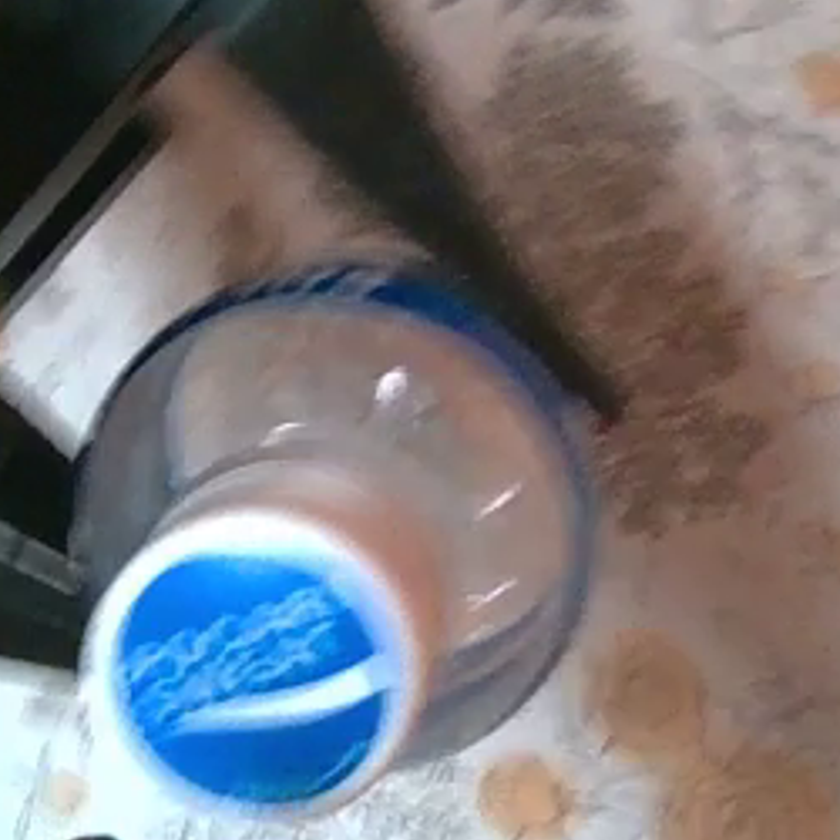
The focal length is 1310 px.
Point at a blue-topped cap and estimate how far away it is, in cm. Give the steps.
Pixel: (257, 656)
Endpoints: (92, 623), (426, 683)
Span in the image = √((426 - 92)² + (683 - 623)²) = 339 px
Physical span ≈ 2.9 cm
Distance from the camera = focal length · physical span / span in the image = 1310 · 2.9 / 339 = 11.2 cm
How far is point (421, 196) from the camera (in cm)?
15.3
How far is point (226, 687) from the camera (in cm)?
11.2
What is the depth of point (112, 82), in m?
0.138
